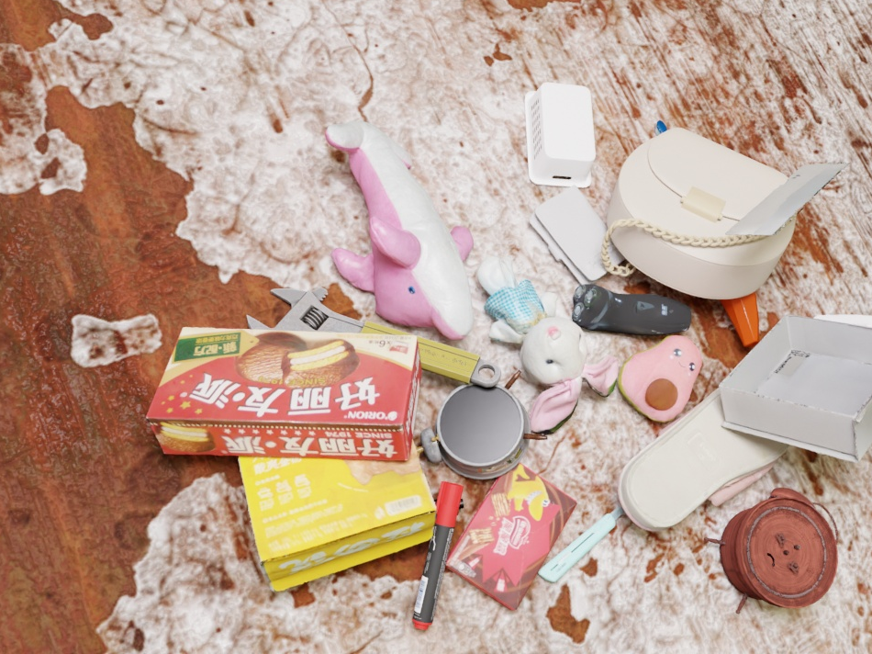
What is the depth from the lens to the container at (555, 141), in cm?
103.9
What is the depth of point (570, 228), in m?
1.001
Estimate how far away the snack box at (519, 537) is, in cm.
89.5
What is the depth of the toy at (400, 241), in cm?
91.7
